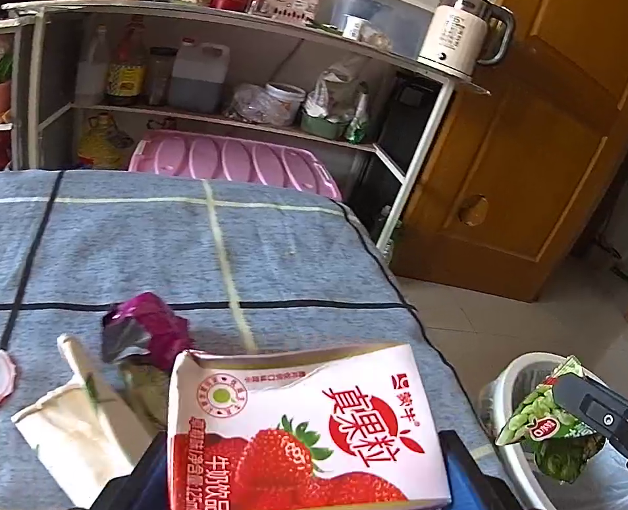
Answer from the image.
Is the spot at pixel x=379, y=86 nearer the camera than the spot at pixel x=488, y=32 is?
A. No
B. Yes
A. No
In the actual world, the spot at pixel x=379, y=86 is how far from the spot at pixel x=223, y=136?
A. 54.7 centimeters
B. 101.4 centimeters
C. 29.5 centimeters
A. 54.7 centimeters
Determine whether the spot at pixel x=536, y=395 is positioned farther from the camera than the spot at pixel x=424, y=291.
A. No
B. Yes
A. No
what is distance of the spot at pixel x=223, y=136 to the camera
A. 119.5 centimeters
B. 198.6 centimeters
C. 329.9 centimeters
A. 119.5 centimeters
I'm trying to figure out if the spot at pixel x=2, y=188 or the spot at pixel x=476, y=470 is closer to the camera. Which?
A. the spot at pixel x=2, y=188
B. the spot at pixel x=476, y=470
B. the spot at pixel x=476, y=470
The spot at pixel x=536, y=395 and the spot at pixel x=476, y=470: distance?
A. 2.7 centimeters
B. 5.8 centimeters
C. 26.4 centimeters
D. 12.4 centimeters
D. 12.4 centimeters
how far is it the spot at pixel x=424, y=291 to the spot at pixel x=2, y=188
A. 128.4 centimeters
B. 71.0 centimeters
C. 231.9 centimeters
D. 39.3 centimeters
A. 128.4 centimeters
